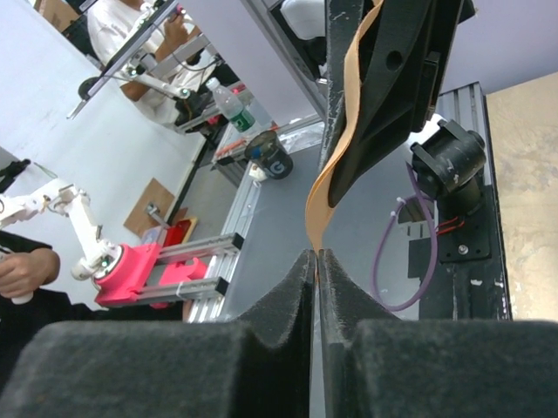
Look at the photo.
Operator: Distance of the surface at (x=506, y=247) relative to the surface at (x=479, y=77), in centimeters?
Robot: Approximately 38.2 cm.
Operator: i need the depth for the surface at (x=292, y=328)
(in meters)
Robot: Approximately 0.069 m.
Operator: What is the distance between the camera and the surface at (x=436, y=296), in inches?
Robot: Approximately 19.3 in.
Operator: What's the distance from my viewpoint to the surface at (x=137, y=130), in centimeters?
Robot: Approximately 286.5 cm.
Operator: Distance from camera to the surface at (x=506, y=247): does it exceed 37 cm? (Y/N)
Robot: Y.
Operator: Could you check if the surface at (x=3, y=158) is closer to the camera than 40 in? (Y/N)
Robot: N.
